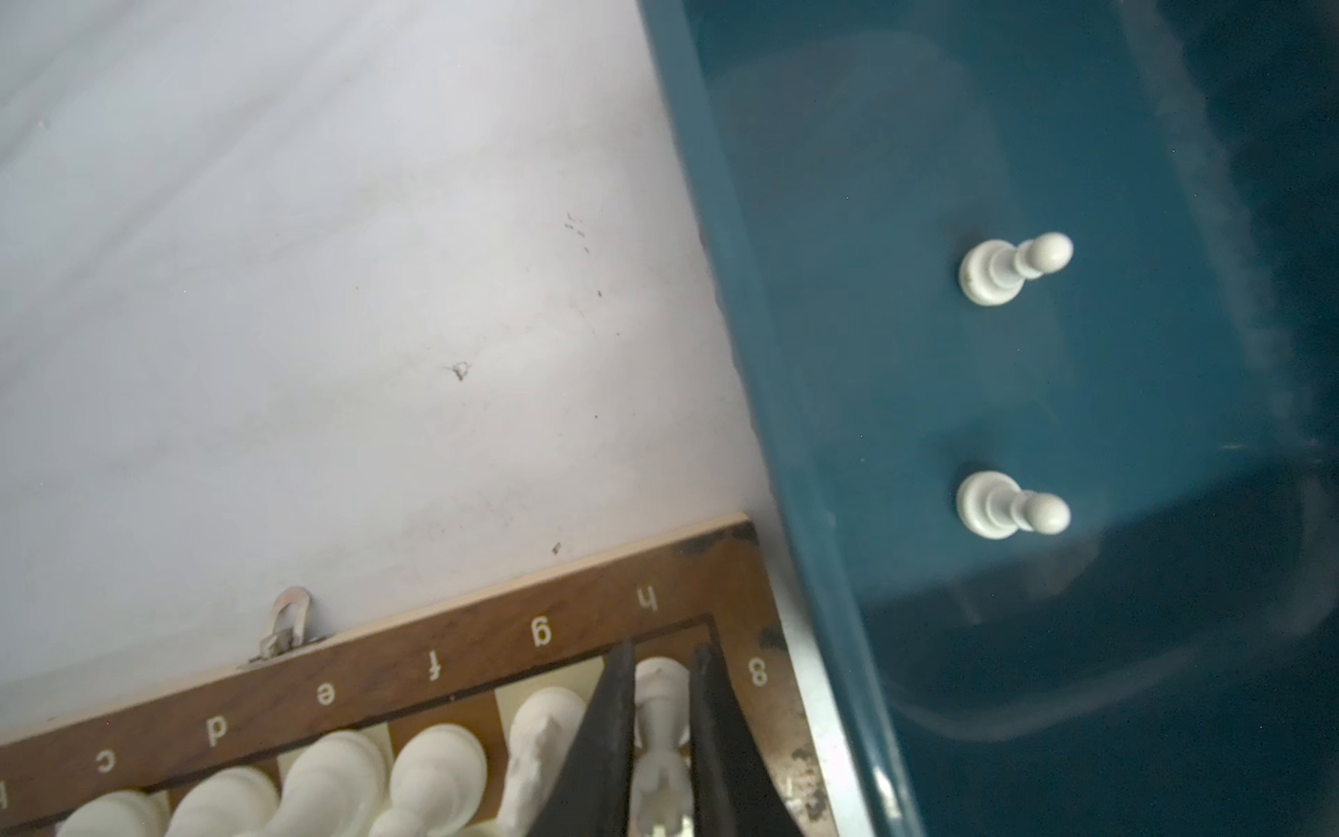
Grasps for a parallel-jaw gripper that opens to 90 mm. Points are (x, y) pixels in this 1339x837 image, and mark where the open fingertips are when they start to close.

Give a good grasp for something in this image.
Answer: [[950, 338], [1052, 202]]

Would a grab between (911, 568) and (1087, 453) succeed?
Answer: No

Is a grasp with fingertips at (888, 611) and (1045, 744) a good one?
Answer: No

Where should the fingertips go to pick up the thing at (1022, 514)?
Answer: [[935, 452], [1076, 566]]

